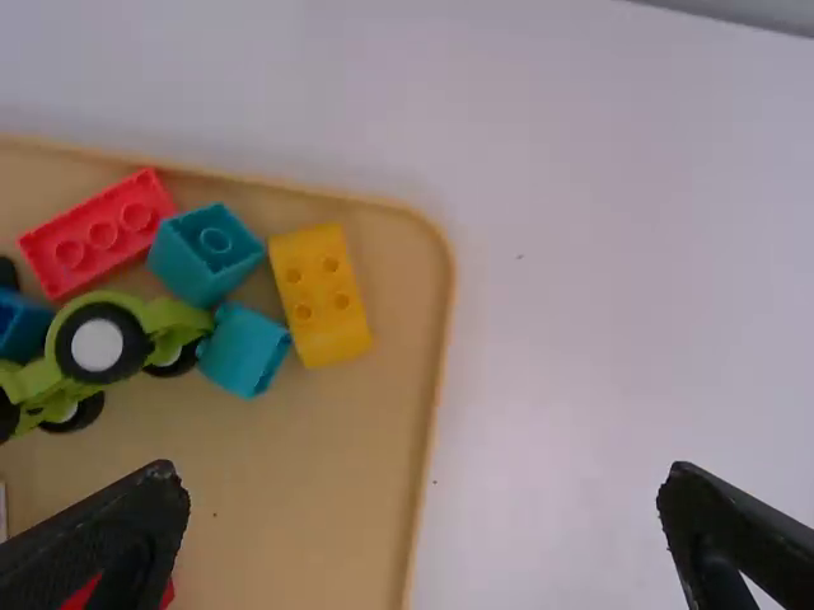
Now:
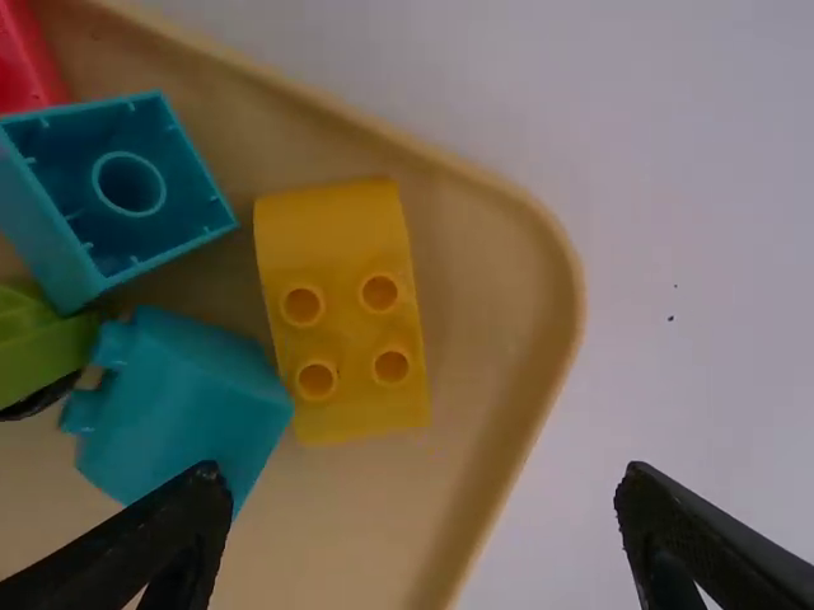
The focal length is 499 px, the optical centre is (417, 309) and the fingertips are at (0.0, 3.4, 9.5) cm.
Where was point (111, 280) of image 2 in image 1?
[216, 275]
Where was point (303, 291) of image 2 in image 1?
[293, 270]
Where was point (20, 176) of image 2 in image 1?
[174, 239]
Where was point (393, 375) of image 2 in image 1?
[342, 305]
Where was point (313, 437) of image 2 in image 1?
[309, 347]
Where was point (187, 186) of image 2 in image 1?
[240, 237]
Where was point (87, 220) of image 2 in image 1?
[202, 254]
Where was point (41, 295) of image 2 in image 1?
[186, 300]
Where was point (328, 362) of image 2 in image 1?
[308, 303]
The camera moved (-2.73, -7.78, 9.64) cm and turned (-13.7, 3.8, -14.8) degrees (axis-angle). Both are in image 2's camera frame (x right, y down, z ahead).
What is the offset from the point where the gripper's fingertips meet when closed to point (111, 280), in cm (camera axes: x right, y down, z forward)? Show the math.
Match in image 1: (216, 275)
Lens distortion: small
Corrected for the turn = (216, 275) rotated by (13.7, -3.8, 14.8) degrees = (196, 88)
Parallax in y = 88 - 280 = -192 px
Pixels from centre = 88 - 309 = -221 px
Depth = (focal length × move down - pixels from centre × move ahead) / parallax = (499 × (-7.78) - (-221) × 9.64) / (-192) = (-3882.22 - (-2130.44)) / (-192) = -1751.78 / (-192) = 9.1 cm
Right of the camera = (x - centre x) × depth / focal length = (111 - 417) × 9.1 / 499 = -5.6 cm
Down from the camera = (y - centre y) × depth / focal length = (280 - 309) × 9.1 / 499 = -0.5 cm
From the fingertips = (right, down, depth) - fingertips = (-5.6, -0.5, 9.1) - (0.0, 3.4, 9.5) = (-5.6, -3.9, -0.4) cm
Between the fingers? no
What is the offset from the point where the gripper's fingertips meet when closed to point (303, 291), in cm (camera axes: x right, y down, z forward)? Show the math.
Match in image 1: (293, 270)
Lens distortion: small
Corrected for the turn = (293, 270) rotated by (13.7, -3.8, 14.8) degrees = (281, 106)
Parallax in y = 106 - 291 = -185 px
Pixels from centre = 106 - 309 = -203 px
Depth = (focal length × move down - pixels from centre × move ahead) / parallax = (499 × (-7.78) - (-203) × 9.64) / (-185) = (-3882.22 - (-1956.92)) / (-185) = -1925.3 / (-185) = 10.4 cm
Right of the camera = (x - centre x) × depth / focal length = (303 - 417) × 10.4 / 499 = -2.4 cm
Down from the camera = (y - centre y) × depth / focal length = (291 - 309) × 10.4 / 499 = -0.4 cm
From the fingertips = (right, down, depth) - fingertips = (-2.4, -0.4, 10.4) - (0.0, 3.4, 9.5) = (-2.4, -3.8, 0.9) cm
Between the fingers? no
